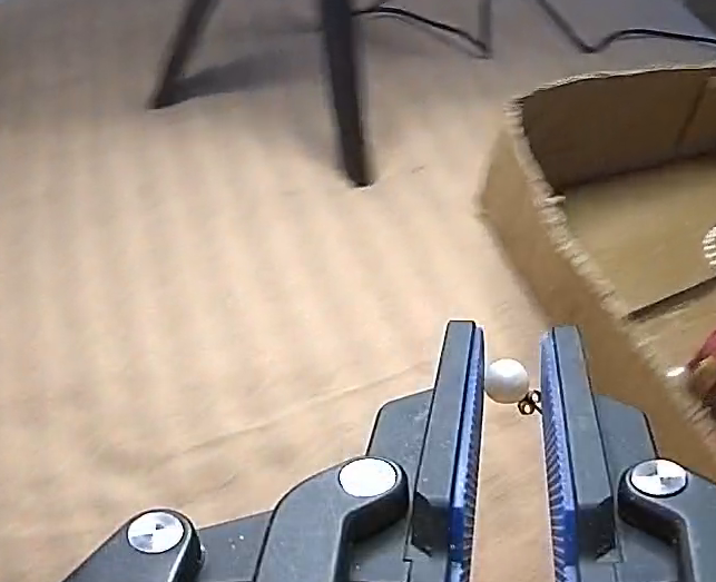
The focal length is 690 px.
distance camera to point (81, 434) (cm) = 23.6
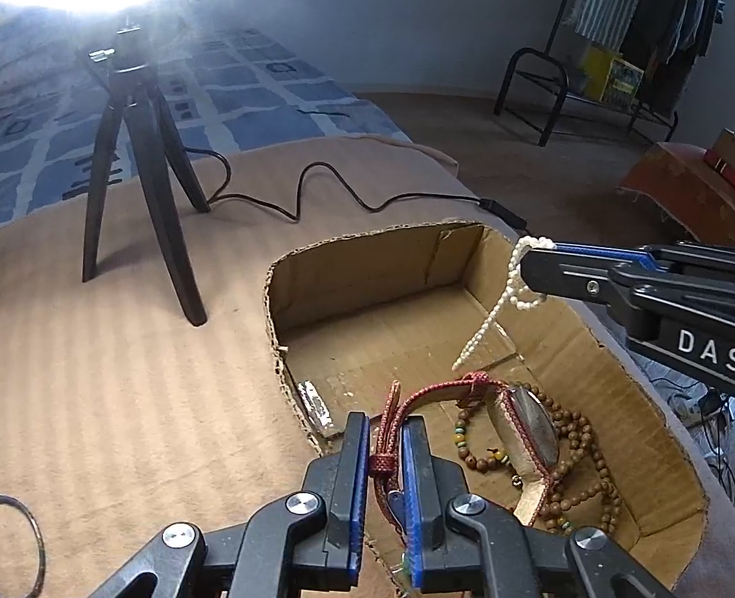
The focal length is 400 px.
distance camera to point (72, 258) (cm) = 28.1
